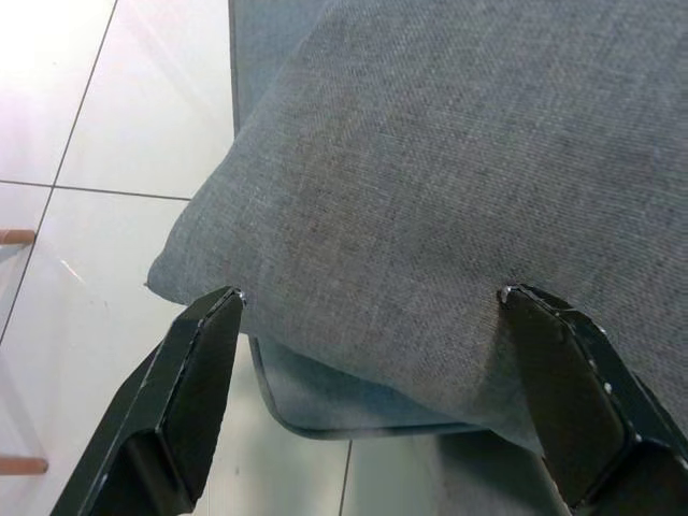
Looking at the point at [357, 25] and the point at [539, 126], what sits nearer the lens is the point at [539, 126].
Looking at the point at [375, 81] and the point at [529, 261], what sits nearer the lens is the point at [529, 261].
Looking at the point at [255, 217] and the point at [554, 97], what sits nearer the lens is the point at [554, 97].
Looking through the camera, the point at [601, 59] is about 0.108 metres away.
A string stretched from the point at [601, 59] to the point at [255, 217] would measure 0.103 metres.
